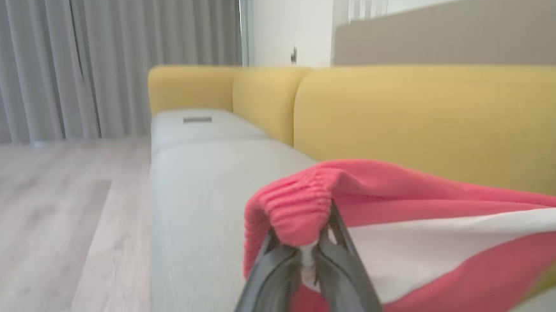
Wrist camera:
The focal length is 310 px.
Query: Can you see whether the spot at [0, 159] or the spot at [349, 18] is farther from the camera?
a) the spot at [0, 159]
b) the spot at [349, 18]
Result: a
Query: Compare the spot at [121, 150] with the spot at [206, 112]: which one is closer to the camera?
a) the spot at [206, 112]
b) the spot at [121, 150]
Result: a
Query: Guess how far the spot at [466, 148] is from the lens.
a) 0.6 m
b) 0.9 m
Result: a
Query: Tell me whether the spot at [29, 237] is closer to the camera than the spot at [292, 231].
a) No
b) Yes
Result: a
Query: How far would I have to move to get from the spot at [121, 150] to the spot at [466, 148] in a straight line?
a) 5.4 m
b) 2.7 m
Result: b
